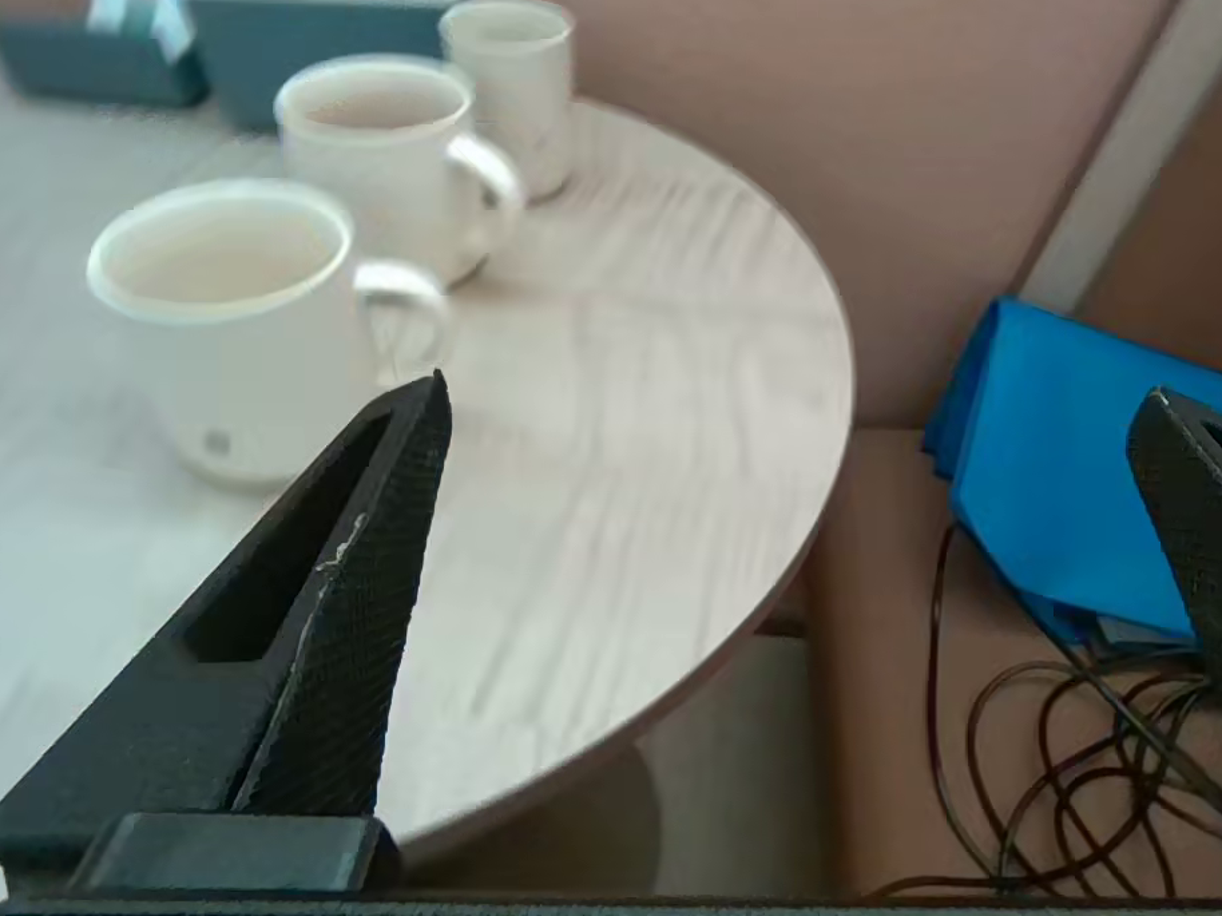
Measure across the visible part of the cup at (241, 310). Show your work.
Physical size ≈ 10.2 cm
Edges: (151, 400), (344, 210)
Apparent size = √((344 − 151)² + (400 − 210)²) = 271 px
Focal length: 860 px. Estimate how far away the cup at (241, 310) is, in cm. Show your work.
Distance from the camera = focal length × physical size ÷ apparent size = 860 × 10.2 ÷ 271 = 32.4 cm
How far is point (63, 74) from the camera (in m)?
0.56
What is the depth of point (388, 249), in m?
0.43
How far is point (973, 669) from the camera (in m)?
0.70
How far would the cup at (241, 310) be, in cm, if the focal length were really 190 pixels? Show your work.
Distance from the camera = focal length × physical size ÷ apparent size = 190 × 10.2 ÷ 271 = 7.2 cm
